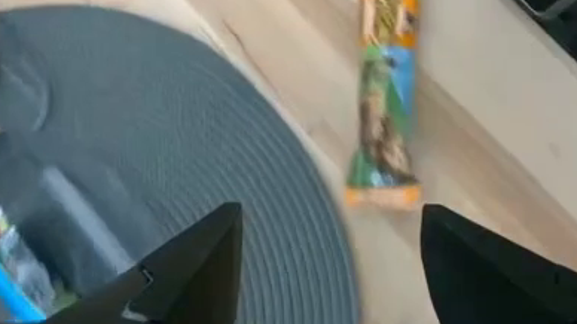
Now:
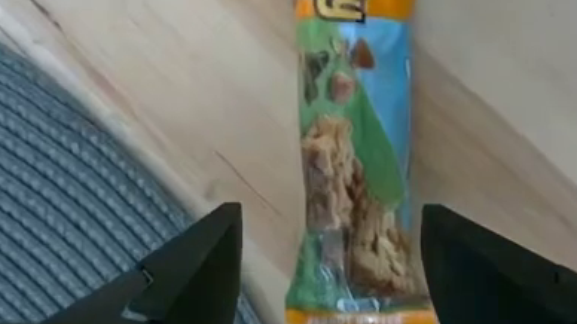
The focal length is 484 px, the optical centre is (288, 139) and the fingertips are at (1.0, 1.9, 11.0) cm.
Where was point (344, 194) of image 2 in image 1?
[379, 123]
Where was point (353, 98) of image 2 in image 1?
[386, 80]
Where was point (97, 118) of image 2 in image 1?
[255, 88]
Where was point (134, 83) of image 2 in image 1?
[275, 72]
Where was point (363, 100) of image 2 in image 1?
[390, 81]
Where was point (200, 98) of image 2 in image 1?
[307, 79]
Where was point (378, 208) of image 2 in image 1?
[395, 134]
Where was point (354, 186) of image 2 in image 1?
[385, 120]
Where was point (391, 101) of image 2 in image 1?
[403, 83]
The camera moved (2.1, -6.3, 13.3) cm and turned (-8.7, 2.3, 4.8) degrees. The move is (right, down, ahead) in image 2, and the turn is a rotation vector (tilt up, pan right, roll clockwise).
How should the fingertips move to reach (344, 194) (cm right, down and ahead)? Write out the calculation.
Same point in image 1: (379, 123)
Lens distortion: small
With the camera's turn undone = (379, 123) rotated by (8.7, -2.3, -4.8) degrees = (356, 42)
Disparity in y = 42 - 194 = -152 px
Pixels from centre = 42 - 139 = -97 px
Depth = (focal length * move down - pixels from centre * move ahead) / disparity = (484 * (-6.3) - (-97) * 13.3) / (-152) = (-3049.2 - (-1290.1)) / (-152) = -1759.1 / (-152) = 11.6 cm
Right of the camera = (x - centre x) * depth / focal length = (344 - 288) * 11.6 / 484 = 1.3 cm
Down from the camera = (y - centre y) * depth / focal length = (194 - 139) * 11.6 / 484 = 1.3 cm
From the fingertips = (right, down, depth) - fingertips = (1.3, 1.3, 11.6) - (1.0, 1.9, 11.0) = (0.3, -0.6, 0.6) cm
Between the fingers? maybe
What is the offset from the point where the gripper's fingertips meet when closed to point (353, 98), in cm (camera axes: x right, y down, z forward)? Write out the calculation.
Same point in image 1: (386, 80)
Lens distortion: small
With the camera's turn undone = (386, 80) rotated by (8.7, -2.3, -4.8) degrees = (360, -3)
Disparity in y = -3 - 98 = -101 px
Pixels from centre = -3 - 139 = -142 px
Depth = (focal length * move down - pixels from centre * move ahead) / disparity = (484 * (-6.3) - (-142) * 13.3) / (-101) = (-3049.2 - (-1888.6)) / (-101) = -1160.6 / (-101) = 11.5 cm
Right of the camera = (x - centre x) * depth / focal length = (353 - 288) * 11.5 / 484 = 1.5 cm
Down from the camera = (y - centre y) * depth / focal length = (98 - 139) * 11.5 / 484 = -1.0 cm
From the fingertips = (right, down, depth) - fingertips = (1.5, -1.0, 11.5) - (1.0, 1.9, 11.0) = (0.5, -2.9, 0.5) cm
Between the fingers? no
